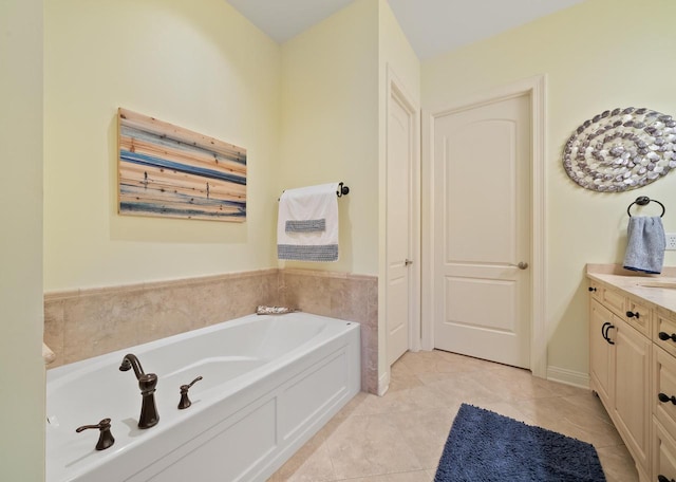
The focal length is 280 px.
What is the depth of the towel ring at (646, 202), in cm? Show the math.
Edges: (627, 207), (665, 208)
Physical size ≈ 24.4 cm
Size in the image = √((665 − 627)² + (208 − 207)²) = 38 px
Depth = focal length × physical size / size in the image = 280 × 24.4 / 38 = 179.8 cm
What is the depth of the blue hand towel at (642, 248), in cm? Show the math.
Edges: (645, 215), (645, 273)
Physical size ≈ 34.9 cm
Size in the image = 273 − 215 = 58 px
Depth = focal length × physical size / size in the image = 280 × 34.9 / 58 = 168.5 cm
